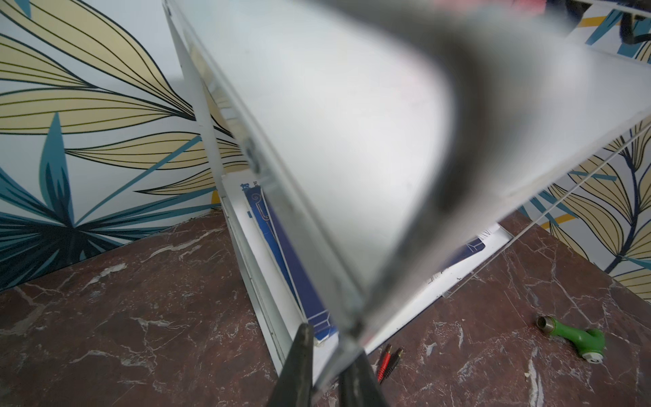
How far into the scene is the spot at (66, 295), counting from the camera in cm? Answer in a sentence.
I'd say 32.9 centimetres.

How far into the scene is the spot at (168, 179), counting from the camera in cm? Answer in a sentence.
I'd say 38.6 centimetres.

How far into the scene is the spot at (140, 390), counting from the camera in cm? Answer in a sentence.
I'd say 27.6 centimetres.

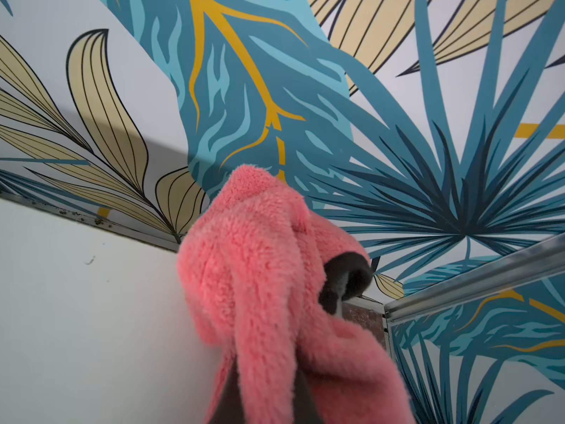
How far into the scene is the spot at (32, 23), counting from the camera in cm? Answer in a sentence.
I'd say 21.2 centimetres.

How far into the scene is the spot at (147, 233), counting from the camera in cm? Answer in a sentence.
I'd say 47.6 centimetres.

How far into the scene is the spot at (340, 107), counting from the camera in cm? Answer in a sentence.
I'd say 26.1 centimetres.

